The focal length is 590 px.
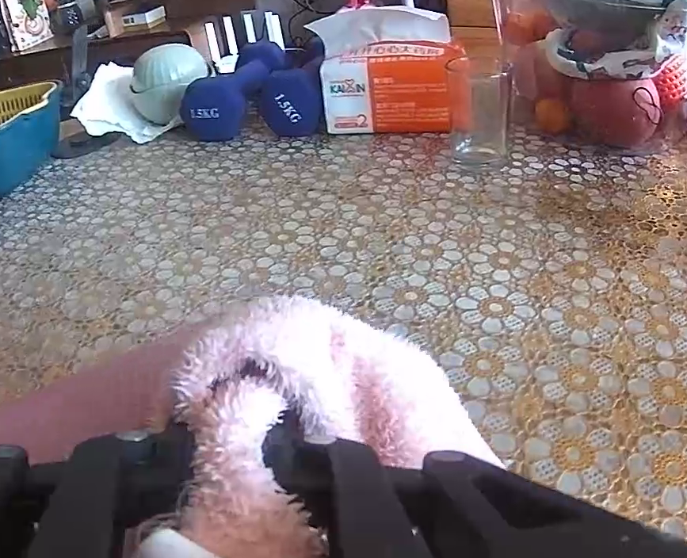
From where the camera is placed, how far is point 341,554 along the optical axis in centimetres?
6.4

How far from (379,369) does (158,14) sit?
2.07 meters

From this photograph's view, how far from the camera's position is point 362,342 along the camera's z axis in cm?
14.1

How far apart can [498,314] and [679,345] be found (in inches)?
4.13

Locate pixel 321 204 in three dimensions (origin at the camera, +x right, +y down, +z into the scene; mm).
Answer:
(-16, -54, 430)

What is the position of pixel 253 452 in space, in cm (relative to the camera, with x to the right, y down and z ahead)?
(-1.6, 3.2, 10.5)

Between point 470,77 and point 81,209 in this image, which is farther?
point 81,209

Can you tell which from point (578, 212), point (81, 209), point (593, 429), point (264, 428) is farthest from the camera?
point (81, 209)

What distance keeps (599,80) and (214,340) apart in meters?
0.43

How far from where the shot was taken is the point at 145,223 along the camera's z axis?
1.418 ft

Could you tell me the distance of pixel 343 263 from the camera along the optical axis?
14.39 inches

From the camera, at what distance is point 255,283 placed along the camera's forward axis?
0.36m

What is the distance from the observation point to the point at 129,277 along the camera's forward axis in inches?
14.75

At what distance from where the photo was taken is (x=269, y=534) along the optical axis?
0.09 metres

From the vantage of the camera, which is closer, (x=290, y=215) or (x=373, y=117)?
(x=290, y=215)

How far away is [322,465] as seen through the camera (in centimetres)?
9.6

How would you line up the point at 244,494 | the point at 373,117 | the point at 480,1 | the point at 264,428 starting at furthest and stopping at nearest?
the point at 480,1 > the point at 373,117 > the point at 264,428 > the point at 244,494

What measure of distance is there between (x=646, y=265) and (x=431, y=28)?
0.28m

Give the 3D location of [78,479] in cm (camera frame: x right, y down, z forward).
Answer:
(-3.7, 2.9, 7.5)

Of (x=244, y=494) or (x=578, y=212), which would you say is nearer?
(x=244, y=494)

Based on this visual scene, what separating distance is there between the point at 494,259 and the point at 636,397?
0.428 feet

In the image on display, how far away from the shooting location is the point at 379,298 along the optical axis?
335 mm

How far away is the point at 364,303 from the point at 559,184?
19.8 centimetres
